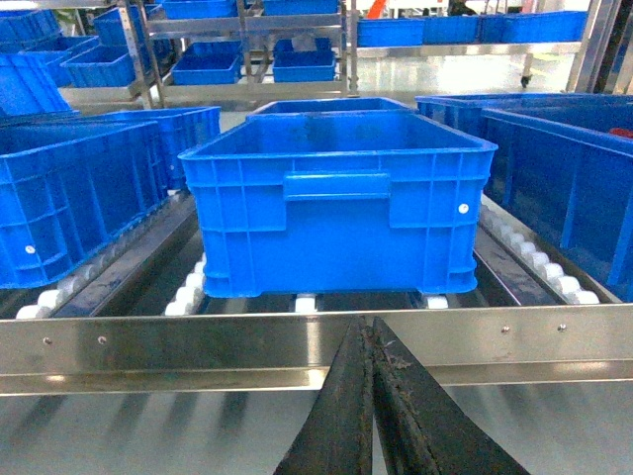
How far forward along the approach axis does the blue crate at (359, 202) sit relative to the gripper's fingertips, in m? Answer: 0.300
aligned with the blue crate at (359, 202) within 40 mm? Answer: No.
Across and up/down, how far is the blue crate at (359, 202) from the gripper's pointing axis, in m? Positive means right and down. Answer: (0.022, 0.094)
